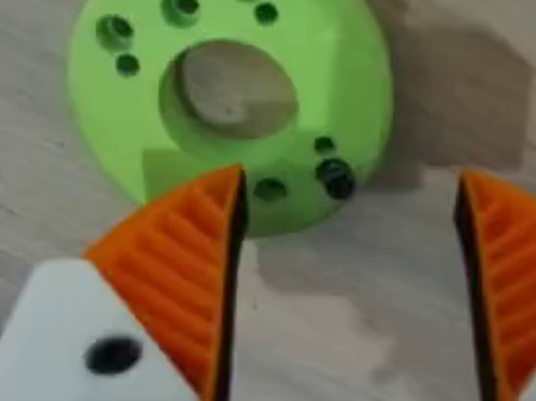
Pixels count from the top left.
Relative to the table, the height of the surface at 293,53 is 19 mm.
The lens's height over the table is 195 mm.
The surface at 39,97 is 0 mm above the table.
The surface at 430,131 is 0 mm above the table.
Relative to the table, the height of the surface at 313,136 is 19 mm.
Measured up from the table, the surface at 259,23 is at 19 mm.
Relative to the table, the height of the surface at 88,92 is 19 mm.
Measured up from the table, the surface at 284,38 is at 19 mm.
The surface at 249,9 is 19 mm above the table.
